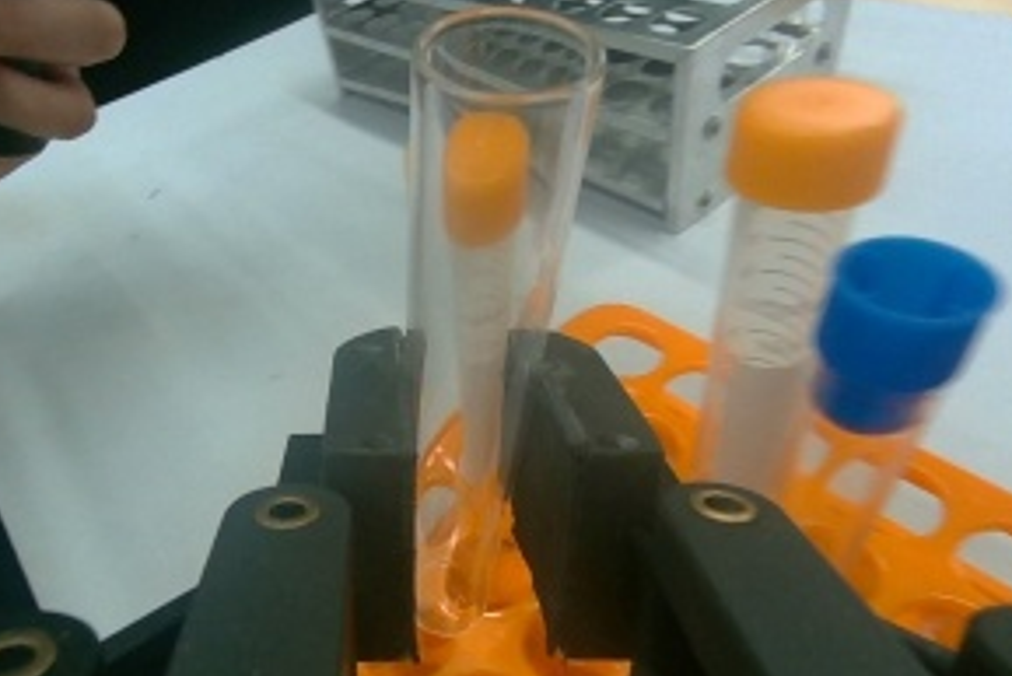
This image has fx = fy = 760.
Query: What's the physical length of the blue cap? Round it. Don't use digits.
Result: Two centimetres.
